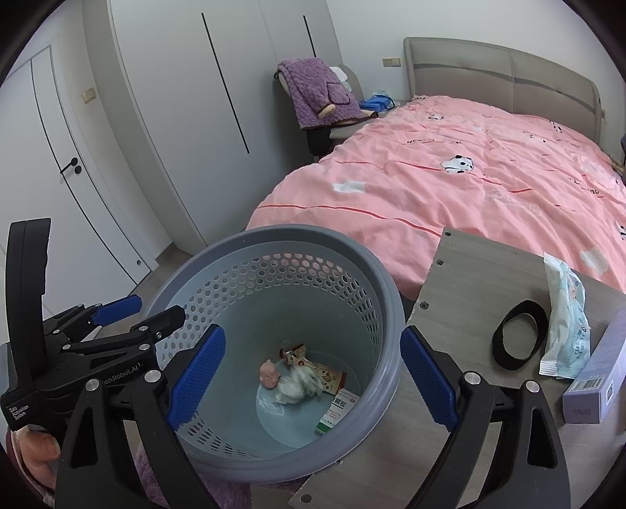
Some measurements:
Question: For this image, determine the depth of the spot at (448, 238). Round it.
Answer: 24 centimeters

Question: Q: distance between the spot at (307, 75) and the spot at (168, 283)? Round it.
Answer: 134 centimeters

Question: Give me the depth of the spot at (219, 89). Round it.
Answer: 97 centimeters

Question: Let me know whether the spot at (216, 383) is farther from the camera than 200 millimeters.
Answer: yes

